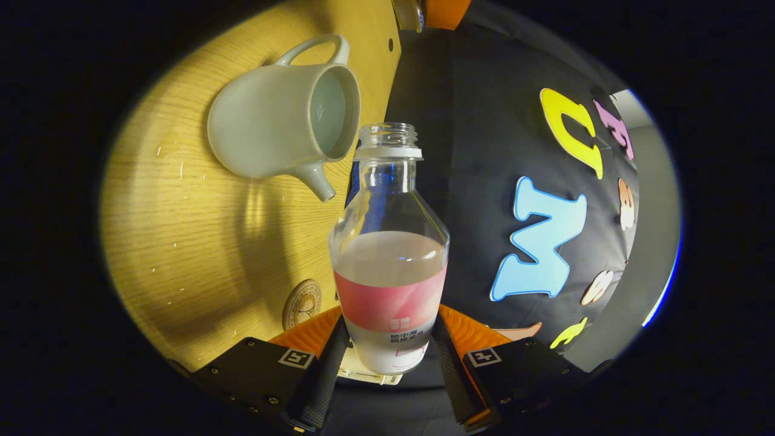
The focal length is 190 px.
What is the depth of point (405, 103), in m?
0.399
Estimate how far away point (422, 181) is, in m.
0.418
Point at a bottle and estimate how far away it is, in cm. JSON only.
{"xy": [389, 237], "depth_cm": 7.3}
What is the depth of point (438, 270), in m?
0.078
